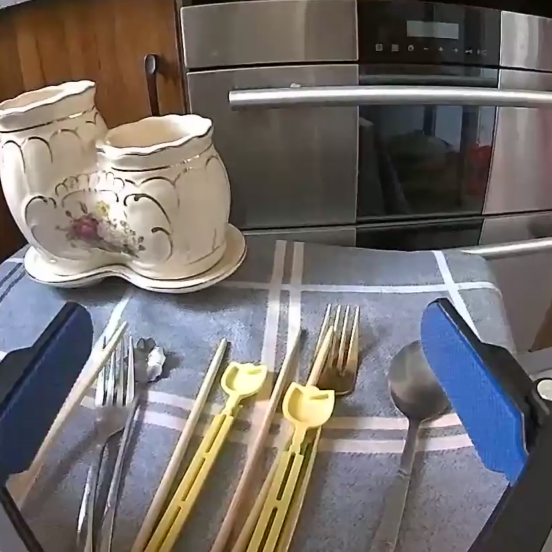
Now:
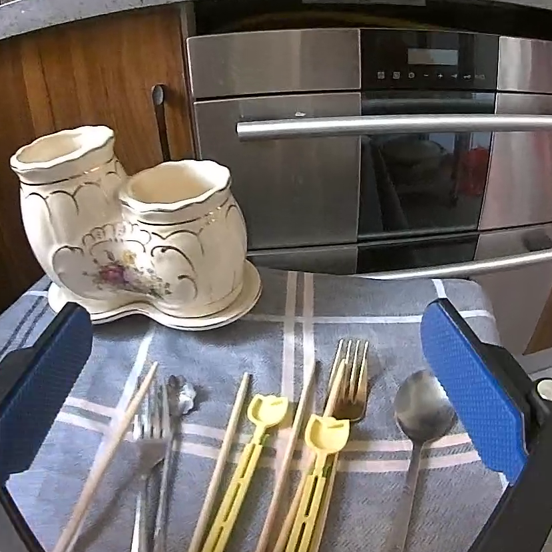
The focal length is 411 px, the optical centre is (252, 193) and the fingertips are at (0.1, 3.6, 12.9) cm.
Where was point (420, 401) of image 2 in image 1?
[417, 372]
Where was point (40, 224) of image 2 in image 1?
[14, 175]
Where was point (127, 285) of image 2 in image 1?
[101, 241]
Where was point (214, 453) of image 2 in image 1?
[180, 424]
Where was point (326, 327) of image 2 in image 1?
[315, 296]
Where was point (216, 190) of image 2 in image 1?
[194, 135]
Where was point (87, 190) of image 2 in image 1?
[63, 137]
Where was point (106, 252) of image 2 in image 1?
[79, 204]
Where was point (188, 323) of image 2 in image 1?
[164, 285]
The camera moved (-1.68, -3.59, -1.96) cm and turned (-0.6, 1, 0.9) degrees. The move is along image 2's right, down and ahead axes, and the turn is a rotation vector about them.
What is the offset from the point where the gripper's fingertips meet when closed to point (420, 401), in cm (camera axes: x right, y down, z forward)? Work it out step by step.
Match in image 1: (417, 372)
Lens distortion: too large to triangulate
Estimated depth ≈ 22.8 cm
Right of the camera ≈ 11.0 cm
Down from the camera ≈ 13.6 cm
Offset = (right, down, depth) - fingertips = (11.0, 13.6, 22.8) - (0.1, 3.6, 12.9) = (10.9, 10.0, 9.9) cm
Between the fingers? no
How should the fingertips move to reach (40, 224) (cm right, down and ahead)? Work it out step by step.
Match in image 1: (14, 175)
Lens distortion: too large to triangulate
Estimated depth ≈ 26.6 cm
Right of the camera ≈ -15.2 cm
Down from the camera ≈ 2.2 cm
Offset = (right, down, depth) - fingertips = (-15.2, 2.2, 26.6) - (0.1, 3.6, 12.9) = (-15.3, -1.4, 13.7) cm
Between the fingers? no
